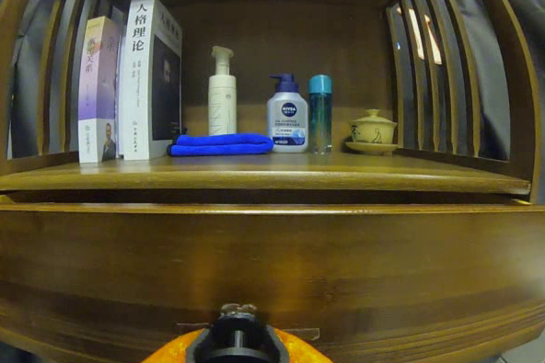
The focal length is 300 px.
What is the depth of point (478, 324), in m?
0.142
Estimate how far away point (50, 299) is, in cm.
15.2
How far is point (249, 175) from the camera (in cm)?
20.4
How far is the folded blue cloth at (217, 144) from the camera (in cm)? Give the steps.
Real size ≈ 13.5 cm
Opposite edges: (170, 146), (272, 143)
Size in pixels = √((272 - 170)² + (146 - 143)²) = 102 px
Distance from the camera = focal length × real size / size in pixels = 300 × 13.5 / 102 = 39.7 cm
